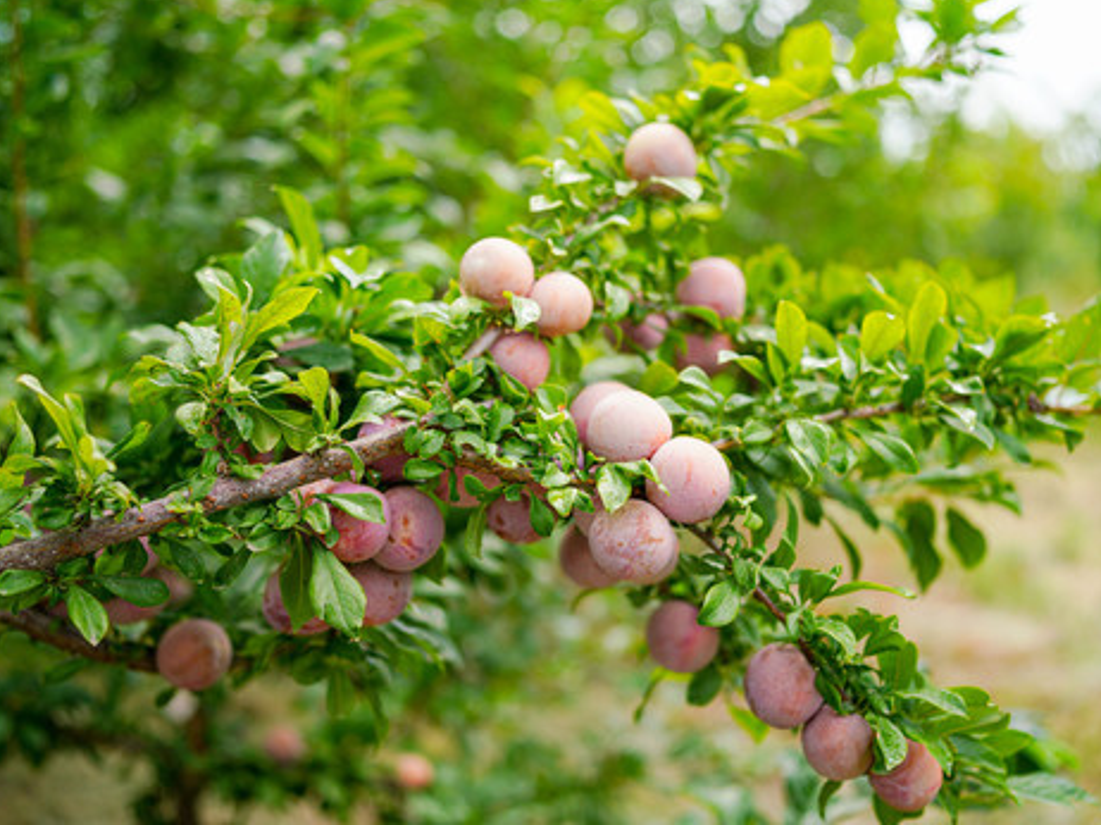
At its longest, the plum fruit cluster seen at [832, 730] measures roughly 9 centimeters.
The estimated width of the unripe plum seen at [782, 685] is 3 centimeters.
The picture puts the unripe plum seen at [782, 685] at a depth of 50 centimeters.
